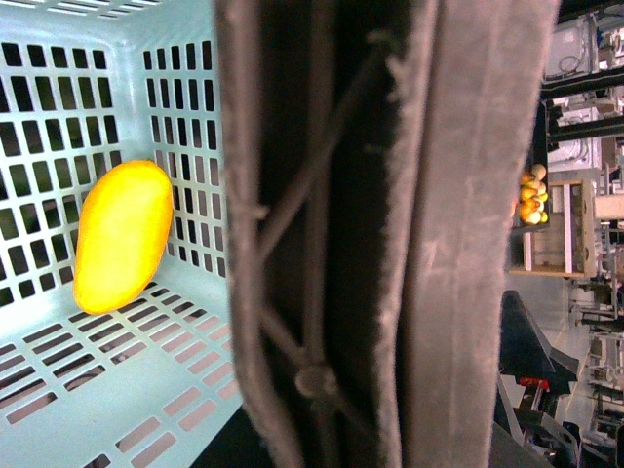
Check whether the distance from the camera to the spot at 169,358 exceeds 10 cm.
Answer: Yep
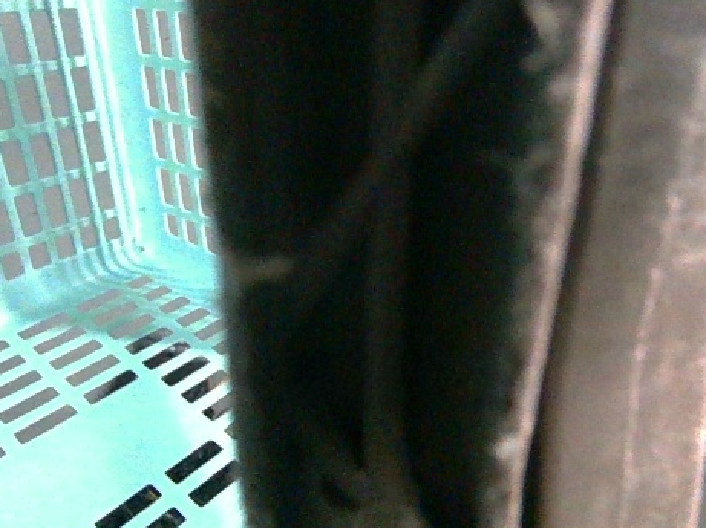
Check whether the distance from the camera to the spot at 158,208 exceeds 56 cm.
Answer: Nope
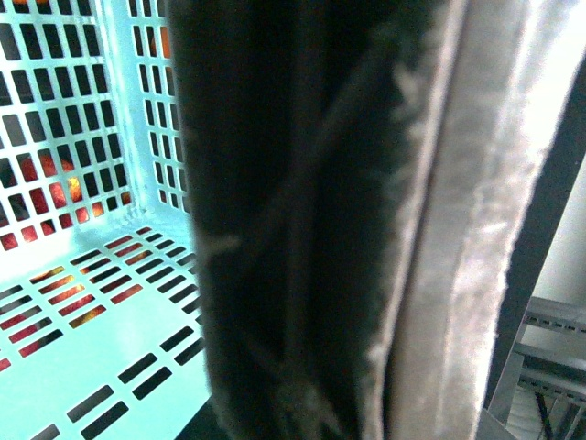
Check whether the distance from the camera to the spot at 55,405 exceeds 9 cm.
Answer: Yep
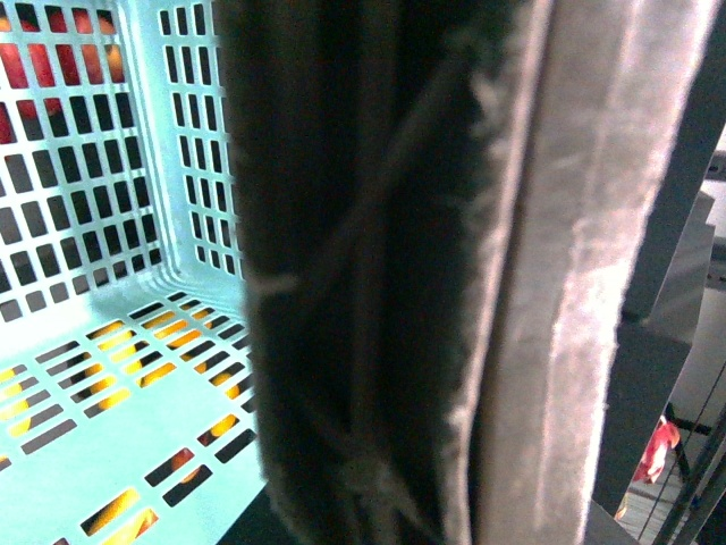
Check whether the distance from the camera to the spot at 140,343 exceeds 50 cm.
Answer: Nope
